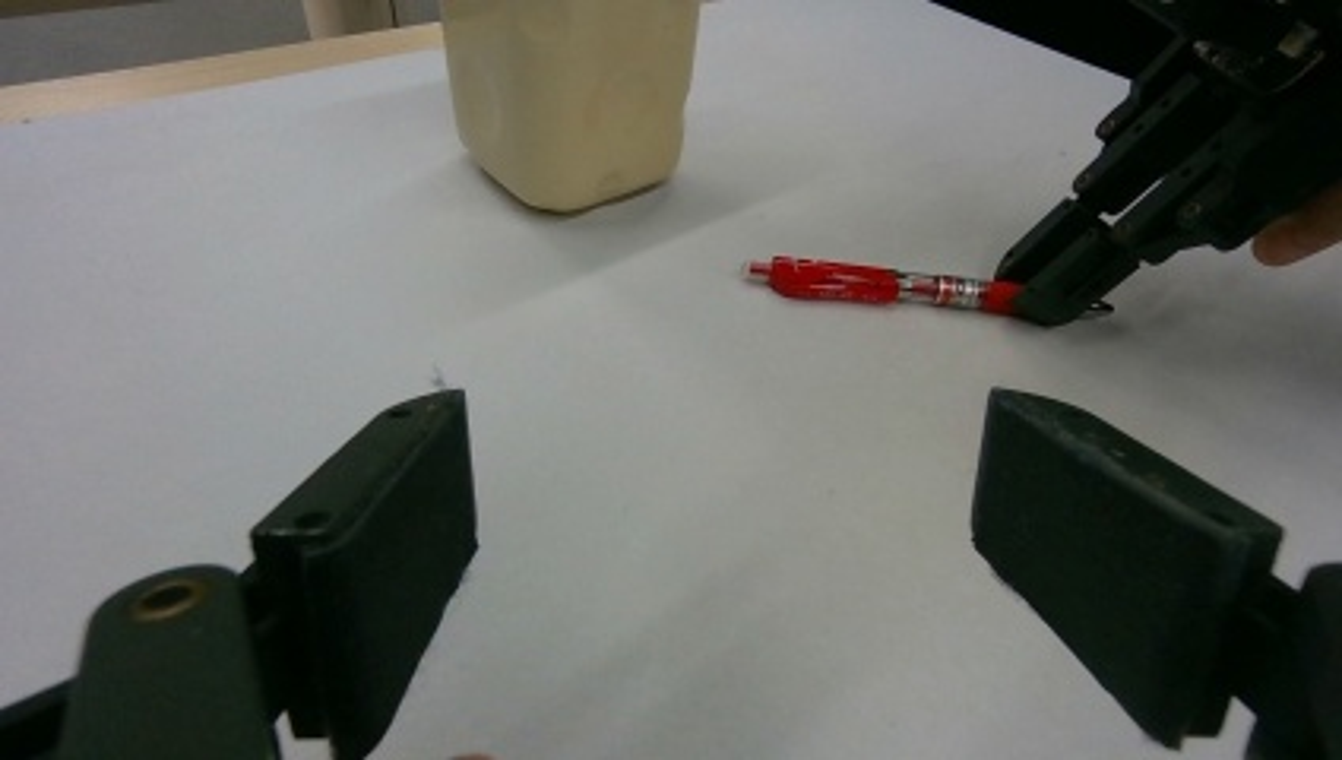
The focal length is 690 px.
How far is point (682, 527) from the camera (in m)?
0.193
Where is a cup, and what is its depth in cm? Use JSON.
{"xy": [574, 96], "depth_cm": 25.1}
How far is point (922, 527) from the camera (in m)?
0.200
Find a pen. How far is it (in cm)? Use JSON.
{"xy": [878, 283], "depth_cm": 26.9}
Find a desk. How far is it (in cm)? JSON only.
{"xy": [238, 286], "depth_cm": 24.5}
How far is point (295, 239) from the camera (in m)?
0.268
